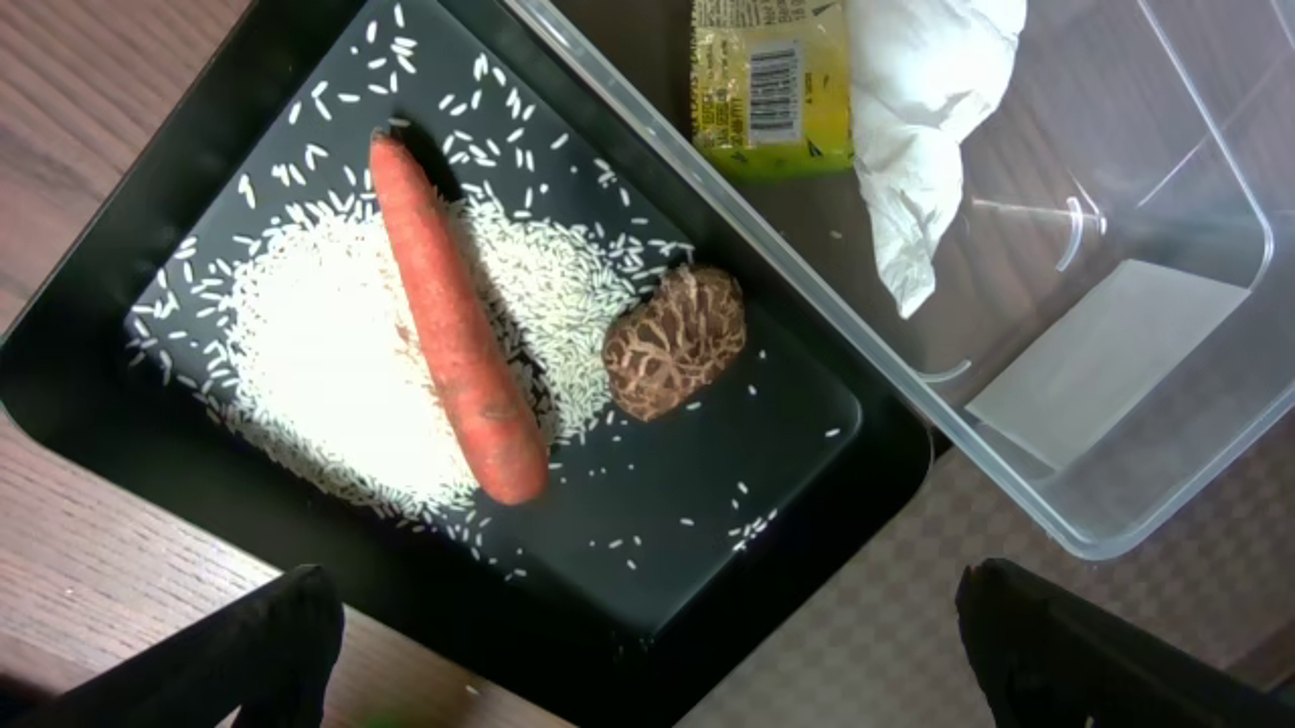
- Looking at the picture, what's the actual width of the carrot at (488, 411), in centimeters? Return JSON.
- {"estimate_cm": 2.2}
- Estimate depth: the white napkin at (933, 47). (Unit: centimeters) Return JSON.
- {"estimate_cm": 21.8}
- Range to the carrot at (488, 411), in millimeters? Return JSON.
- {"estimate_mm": 229}
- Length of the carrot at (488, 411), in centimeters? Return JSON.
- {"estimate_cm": 13.3}
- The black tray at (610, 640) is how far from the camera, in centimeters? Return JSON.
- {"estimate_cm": 30.9}
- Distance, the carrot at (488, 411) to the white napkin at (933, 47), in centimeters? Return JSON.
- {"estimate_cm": 19.4}
